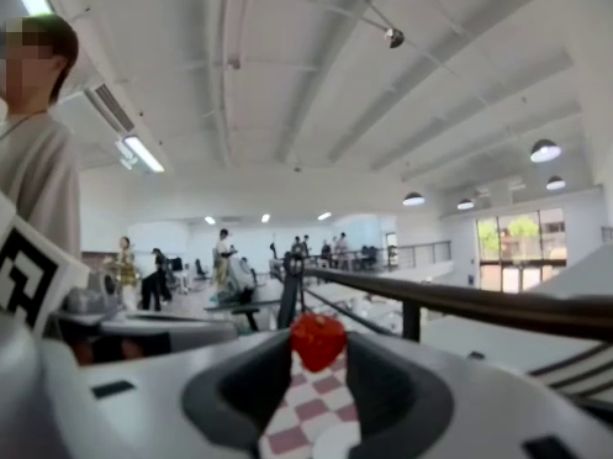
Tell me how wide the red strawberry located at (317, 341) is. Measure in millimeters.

25 mm

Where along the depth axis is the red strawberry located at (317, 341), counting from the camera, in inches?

3.1 in

